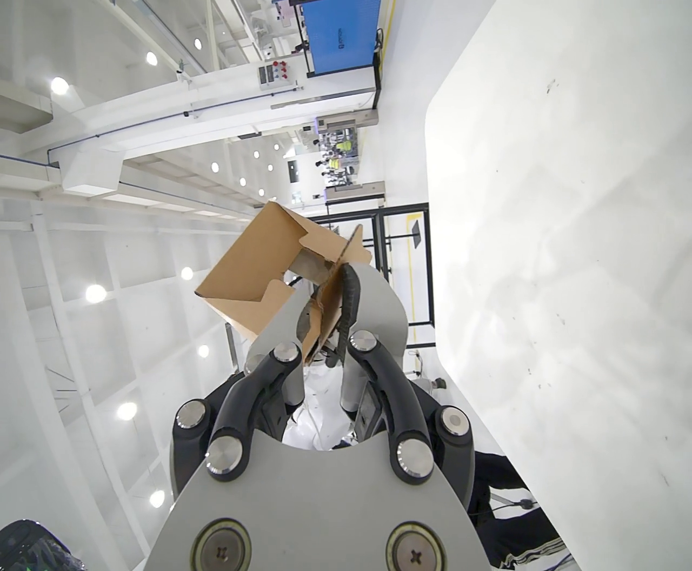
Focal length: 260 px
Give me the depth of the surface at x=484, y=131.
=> about 0.328 m
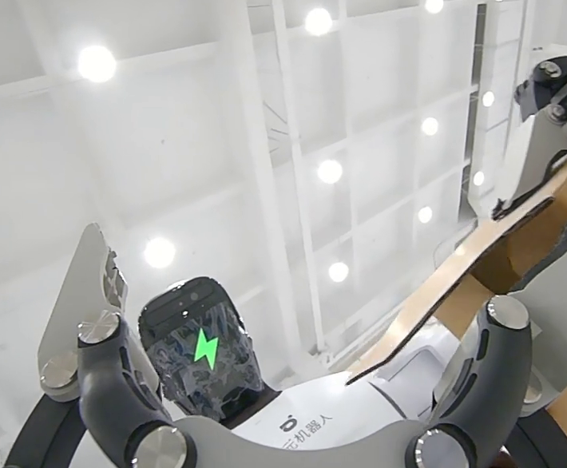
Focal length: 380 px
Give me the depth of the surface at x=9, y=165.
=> about 3.124 m
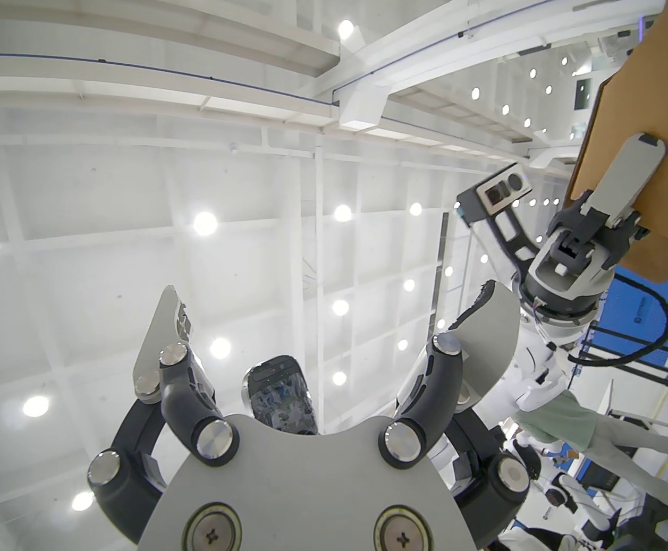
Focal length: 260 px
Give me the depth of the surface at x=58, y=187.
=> about 2.213 m
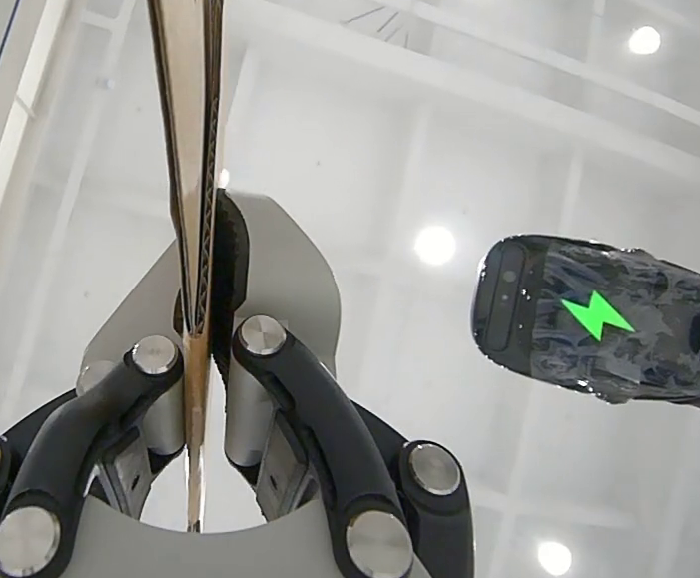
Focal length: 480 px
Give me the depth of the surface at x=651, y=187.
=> about 3.699 m
